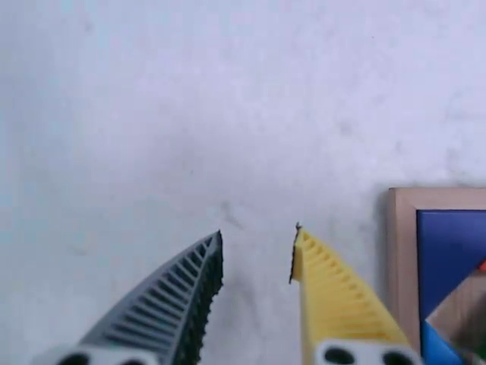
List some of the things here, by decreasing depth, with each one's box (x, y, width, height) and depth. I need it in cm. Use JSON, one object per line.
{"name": "wooden puzzle tray", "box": [387, 188, 99, 176], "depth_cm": 15.2}
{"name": "blue puzzle piece", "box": [417, 210, 69, 109], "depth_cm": 15.1}

